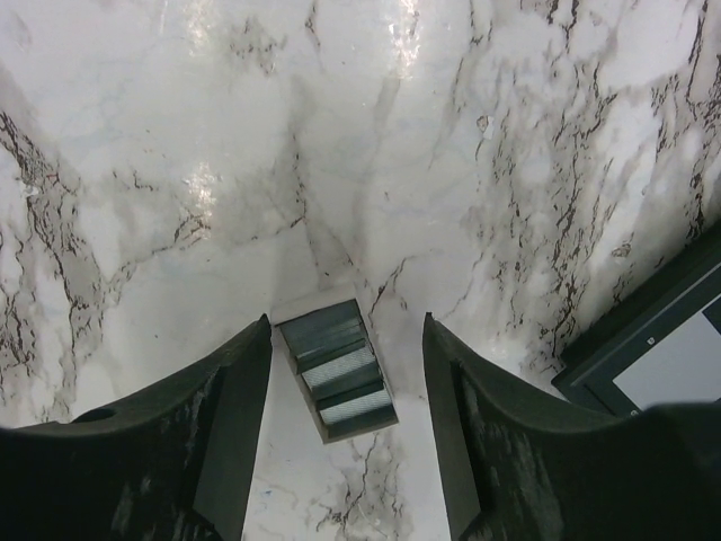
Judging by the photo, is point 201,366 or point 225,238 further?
point 225,238

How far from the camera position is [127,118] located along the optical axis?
135 mm

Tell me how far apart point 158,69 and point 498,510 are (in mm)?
143

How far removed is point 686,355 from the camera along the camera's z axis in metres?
0.150

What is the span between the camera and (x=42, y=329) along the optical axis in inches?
6.16

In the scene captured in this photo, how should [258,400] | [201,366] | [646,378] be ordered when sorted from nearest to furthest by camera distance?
[201,366], [258,400], [646,378]

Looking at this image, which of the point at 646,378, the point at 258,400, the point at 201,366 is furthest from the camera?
the point at 646,378

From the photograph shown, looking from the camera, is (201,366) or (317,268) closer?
(201,366)

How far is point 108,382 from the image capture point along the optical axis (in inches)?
6.49

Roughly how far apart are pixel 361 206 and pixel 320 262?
2.4 centimetres

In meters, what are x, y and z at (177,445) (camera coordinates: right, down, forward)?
(-0.032, 0.030, 0.076)

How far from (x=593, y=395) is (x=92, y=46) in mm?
194

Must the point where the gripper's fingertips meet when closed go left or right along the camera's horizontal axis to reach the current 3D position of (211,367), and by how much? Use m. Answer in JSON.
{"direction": "left", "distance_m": 0.029}

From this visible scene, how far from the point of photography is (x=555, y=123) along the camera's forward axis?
0.142 m

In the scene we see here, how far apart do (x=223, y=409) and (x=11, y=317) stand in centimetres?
10.9

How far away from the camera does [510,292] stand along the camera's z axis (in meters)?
0.161

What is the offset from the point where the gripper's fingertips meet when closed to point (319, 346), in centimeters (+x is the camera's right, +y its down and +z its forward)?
(-0.9, 0.5, 0.2)

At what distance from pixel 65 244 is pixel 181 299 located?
0.041 m

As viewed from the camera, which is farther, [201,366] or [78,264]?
[78,264]

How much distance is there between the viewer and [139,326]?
15.8 cm

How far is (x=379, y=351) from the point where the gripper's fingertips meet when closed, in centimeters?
2.3

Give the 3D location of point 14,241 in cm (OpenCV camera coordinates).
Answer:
(-11.7, -1.0, 14.6)

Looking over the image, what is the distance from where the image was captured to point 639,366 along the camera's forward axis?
15.0 centimetres

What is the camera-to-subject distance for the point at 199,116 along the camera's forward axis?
0.136 m

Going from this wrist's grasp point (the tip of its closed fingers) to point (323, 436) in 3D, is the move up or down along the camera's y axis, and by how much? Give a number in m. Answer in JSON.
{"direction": "down", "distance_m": 0.042}

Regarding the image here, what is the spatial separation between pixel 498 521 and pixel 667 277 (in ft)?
0.399

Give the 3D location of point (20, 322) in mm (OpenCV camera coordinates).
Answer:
(-122, 18, 155)
